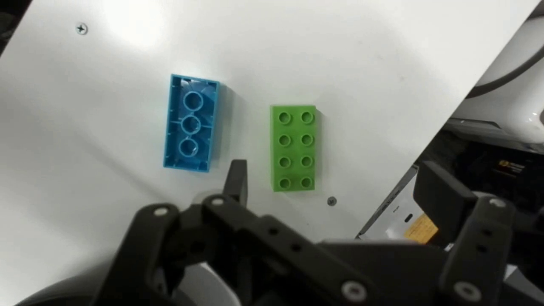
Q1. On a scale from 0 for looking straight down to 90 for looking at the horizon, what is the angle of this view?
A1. 13 degrees

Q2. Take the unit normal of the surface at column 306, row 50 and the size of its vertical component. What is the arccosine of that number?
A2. 0 degrees

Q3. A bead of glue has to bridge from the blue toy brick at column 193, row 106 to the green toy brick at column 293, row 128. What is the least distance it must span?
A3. 0.039 m

